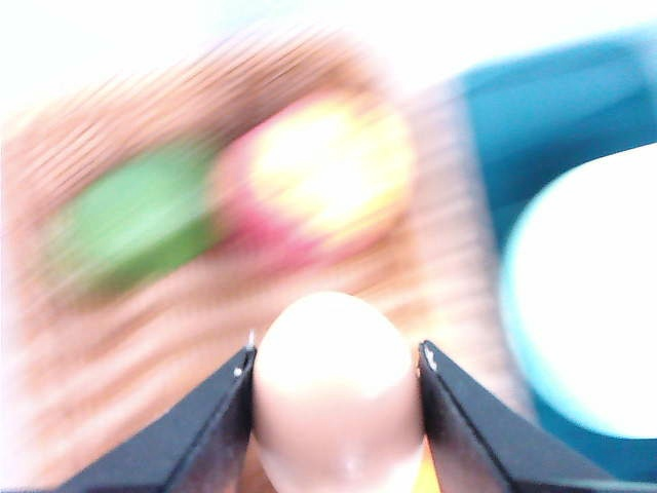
Operator: Let me know the depth of the point at x=155, y=402. Answer in inches. A rough figure will do.
Robot: 9 inches
Operator: Let me know the depth of the point at x=366, y=59. Answer in inches. A rough figure will do.
Robot: 9 inches
Operator: For this image, determine the depth of the point at x=20, y=205. Answer in inches. A rough figure will do.
Robot: 9 inches
